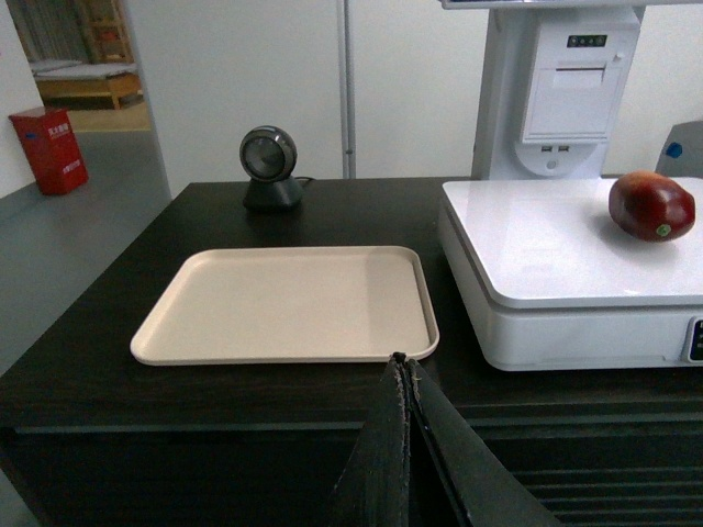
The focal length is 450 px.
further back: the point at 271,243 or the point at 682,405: The point at 271,243
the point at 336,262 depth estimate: 23 in
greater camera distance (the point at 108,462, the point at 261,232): The point at 261,232
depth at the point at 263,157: 28 in
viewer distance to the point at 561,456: 15 in
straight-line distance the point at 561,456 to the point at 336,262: 13 in
